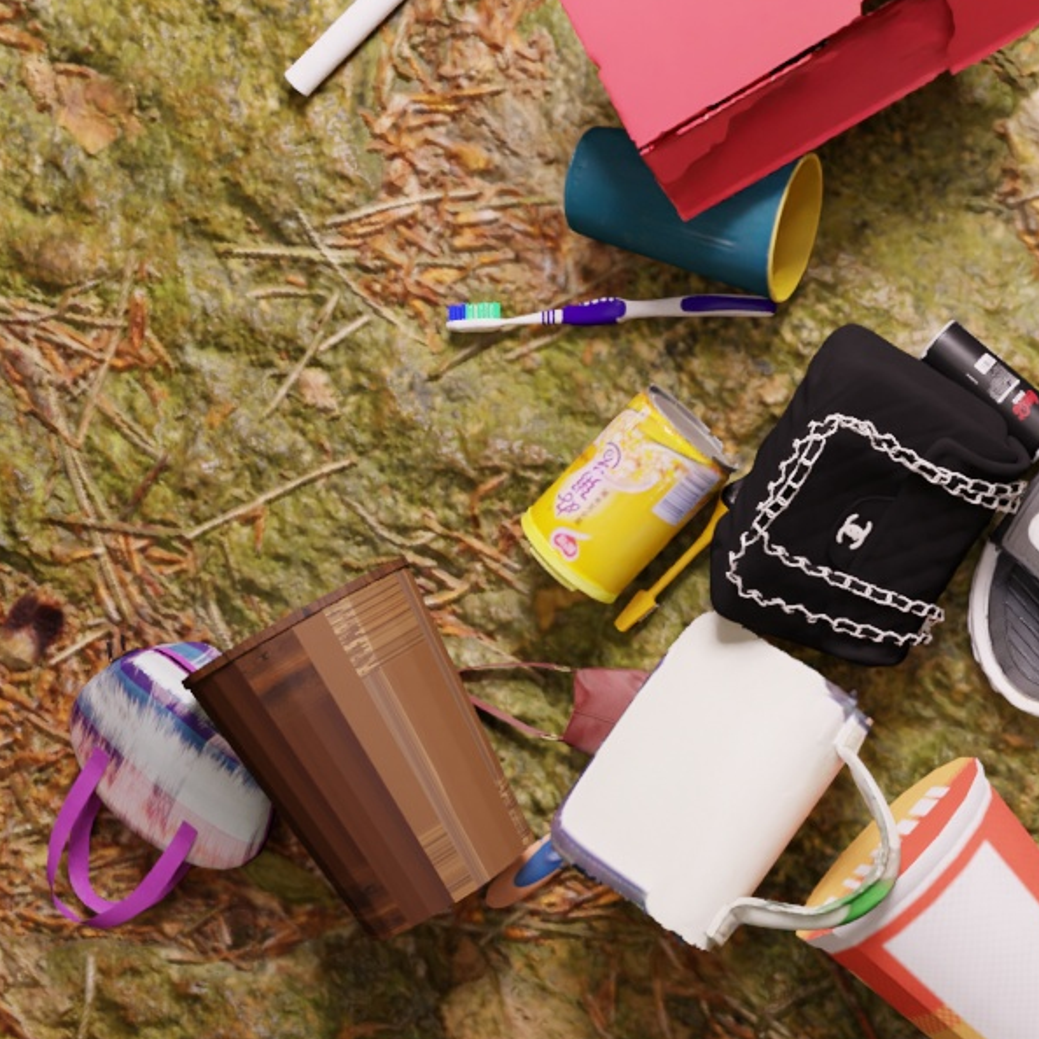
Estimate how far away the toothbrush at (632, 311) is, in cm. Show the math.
Edges: (445, 319), (778, 306)
Actual size across the line of sight ≈ 18.2 cm
Size in pixels = √((778 − 445)² + (319 − 306)²) = 333 px
Focal length ≈ 1610 px
Depth = focal length × actual size / size in pixels = 1610 × 18.2 / 333 = 88.0 cm
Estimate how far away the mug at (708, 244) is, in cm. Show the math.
Edges: (572, 154), (816, 236)
Actual size across the line of sight ≈ 13.5 cm
Size in pixels = √((816 − 572)² + (236 − 154)²) = 257 px
Depth = focal length × actual size / size in pixels = 1610 × 13.5 / 257 = 84.6 cm
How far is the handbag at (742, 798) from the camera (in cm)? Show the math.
Edges: (620, 718), (884, 898)
Actual size across the line of sight ≈ 15.9 cm
Size in pixels = √((884 − 620)² + (898 − 718)²) = 320 px
Depth = focal length × actual size / size in pixels = 1610 × 15.9 / 320 = 80.0 cm
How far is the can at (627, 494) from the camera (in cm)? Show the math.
Edges: (699, 419), (552, 576)
Actual size across the line of sight ≈ 11.4 cm
Size in pixels = √((699 − 552)² + (576 − 419)²) = 215 px
Depth = focal length × actual size / size in pixels = 1610 × 11.4 / 215 = 85.4 cm
